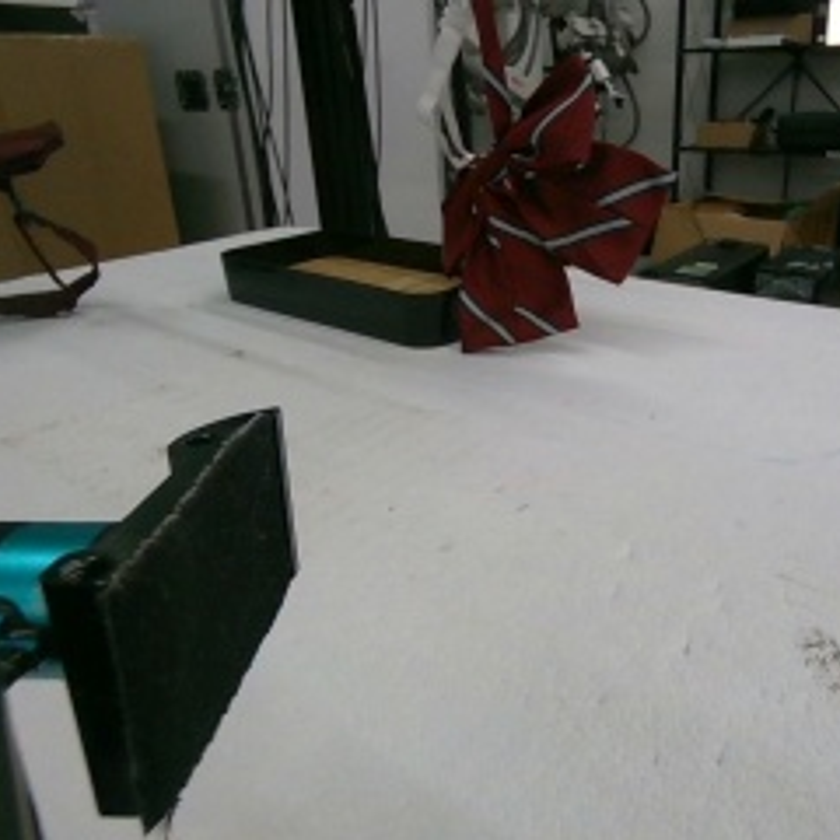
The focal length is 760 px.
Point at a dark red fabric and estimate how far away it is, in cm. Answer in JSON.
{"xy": [554, 204], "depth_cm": 37.9}
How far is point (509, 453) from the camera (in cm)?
29.9
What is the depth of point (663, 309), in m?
0.457
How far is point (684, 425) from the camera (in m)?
0.315
